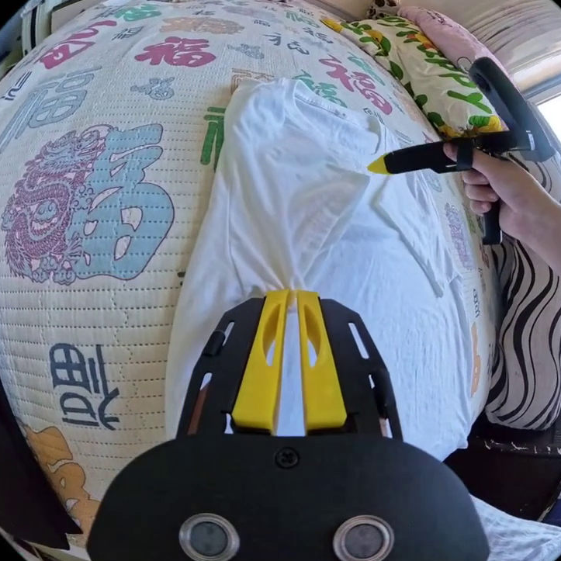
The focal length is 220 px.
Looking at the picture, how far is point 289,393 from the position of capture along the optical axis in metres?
0.165

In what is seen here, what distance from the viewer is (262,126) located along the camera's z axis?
0.201m

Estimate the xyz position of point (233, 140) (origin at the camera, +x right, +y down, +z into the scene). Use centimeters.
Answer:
(-4.5, -13.1, 17.8)

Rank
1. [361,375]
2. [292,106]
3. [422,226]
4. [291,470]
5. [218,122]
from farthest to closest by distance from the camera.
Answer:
[422,226] > [292,106] > [218,122] > [361,375] > [291,470]

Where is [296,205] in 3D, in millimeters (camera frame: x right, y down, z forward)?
(14, -70, 194)

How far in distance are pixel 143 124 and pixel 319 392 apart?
0.845 feet

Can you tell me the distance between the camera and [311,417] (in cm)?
6.0

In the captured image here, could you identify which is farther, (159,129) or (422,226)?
(422,226)

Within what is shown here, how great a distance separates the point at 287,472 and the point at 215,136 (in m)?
0.246

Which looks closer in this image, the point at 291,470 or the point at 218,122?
the point at 291,470

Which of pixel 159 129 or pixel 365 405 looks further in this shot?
pixel 159 129

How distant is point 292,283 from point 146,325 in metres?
0.114

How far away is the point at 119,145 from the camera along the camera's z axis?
144mm

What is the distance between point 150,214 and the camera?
147 mm

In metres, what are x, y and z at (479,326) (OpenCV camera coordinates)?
(0.457, 0.102, 0.362)

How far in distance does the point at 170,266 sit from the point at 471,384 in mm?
531

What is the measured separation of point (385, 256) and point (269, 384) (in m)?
0.219

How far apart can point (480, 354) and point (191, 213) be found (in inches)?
23.53

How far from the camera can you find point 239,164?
7.05 inches

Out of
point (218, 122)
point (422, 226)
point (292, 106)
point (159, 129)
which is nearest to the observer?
point (159, 129)

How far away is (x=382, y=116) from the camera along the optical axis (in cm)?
33.6

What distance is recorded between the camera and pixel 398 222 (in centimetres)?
26.1

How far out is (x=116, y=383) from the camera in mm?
118
